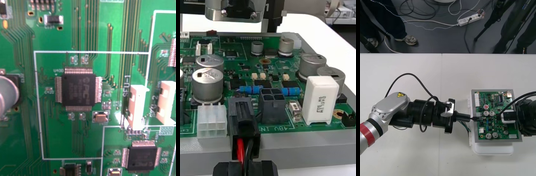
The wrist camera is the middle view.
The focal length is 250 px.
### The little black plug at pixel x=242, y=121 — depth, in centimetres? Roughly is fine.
11 cm

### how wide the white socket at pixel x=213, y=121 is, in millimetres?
14 mm

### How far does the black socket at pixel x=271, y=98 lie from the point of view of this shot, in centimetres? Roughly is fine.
13 cm

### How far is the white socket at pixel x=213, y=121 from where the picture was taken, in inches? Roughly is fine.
5 in

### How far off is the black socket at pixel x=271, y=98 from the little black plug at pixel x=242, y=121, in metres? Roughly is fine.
0.02 m

